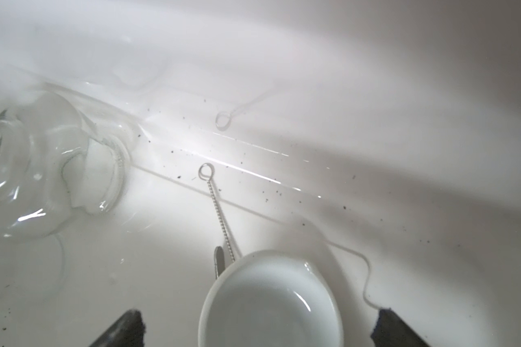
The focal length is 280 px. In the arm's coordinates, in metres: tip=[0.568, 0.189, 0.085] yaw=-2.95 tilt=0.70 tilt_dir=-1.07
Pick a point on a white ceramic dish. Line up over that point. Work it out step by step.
White ceramic dish: pixel (295, 342)
Spot straight below the gripper: (282, 294)
Error right in the image ≈ 0.006 m
Error up in the image ≈ -0.021 m
Image right, in the arm's axes = (cos(yaw), sin(yaw)) = (cos(-2.95), sin(-2.95)) = (-0.982, -0.190)
Image up, in the arm's axes = (-sin(yaw), cos(yaw)) = (0.190, -0.982)
Move = error right × image right + error up × image up = 0.006 × (-0.982, -0.190) + (-0.021) × (0.190, -0.982) = (-0.010, 0.019) m
Target = tip + move = (0.568, 0.189) + (-0.010, 0.019) = (0.558, 0.208) m
Distance to move = √((-0.010)² + 0.019²) = 0.021 m
Lined up before moving (within 0.02 m)? 0.021 ≥ 0.02, so no
